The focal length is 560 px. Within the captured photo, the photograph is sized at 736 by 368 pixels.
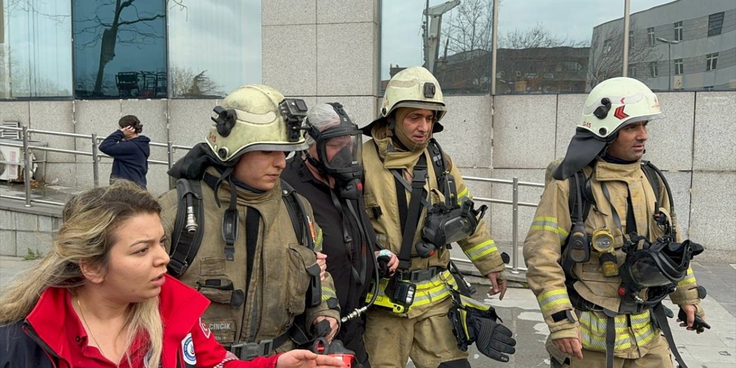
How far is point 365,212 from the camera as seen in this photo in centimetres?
311

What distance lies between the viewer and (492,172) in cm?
820

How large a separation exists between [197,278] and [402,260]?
1.32 metres

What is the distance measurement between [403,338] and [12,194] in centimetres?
783

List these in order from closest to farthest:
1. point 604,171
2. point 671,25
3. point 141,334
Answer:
point 141,334, point 604,171, point 671,25

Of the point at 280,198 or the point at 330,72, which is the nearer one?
the point at 280,198

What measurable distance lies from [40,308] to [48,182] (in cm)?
960

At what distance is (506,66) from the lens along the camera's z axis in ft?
27.2

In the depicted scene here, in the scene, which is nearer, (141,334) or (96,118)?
(141,334)

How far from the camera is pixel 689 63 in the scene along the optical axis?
308 inches

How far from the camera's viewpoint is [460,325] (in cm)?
314

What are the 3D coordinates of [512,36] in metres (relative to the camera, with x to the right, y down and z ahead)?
(2.14, -2.18, 8.33)

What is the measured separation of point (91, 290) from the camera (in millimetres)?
1729

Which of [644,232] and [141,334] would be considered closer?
[141,334]

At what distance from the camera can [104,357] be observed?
165cm

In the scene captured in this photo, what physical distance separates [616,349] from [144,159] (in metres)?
6.04

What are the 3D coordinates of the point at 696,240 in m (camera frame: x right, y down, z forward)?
(4.45, 0.77, 7.64)

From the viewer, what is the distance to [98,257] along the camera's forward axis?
5.49 ft

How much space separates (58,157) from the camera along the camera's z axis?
32.1 feet

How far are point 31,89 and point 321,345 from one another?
10153mm

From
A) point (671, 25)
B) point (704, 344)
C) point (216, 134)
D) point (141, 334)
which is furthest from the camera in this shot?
point (671, 25)

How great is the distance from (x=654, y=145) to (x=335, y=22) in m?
4.82

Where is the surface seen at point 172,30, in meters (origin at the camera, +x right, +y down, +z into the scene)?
(-3.30, -2.58, 9.49)
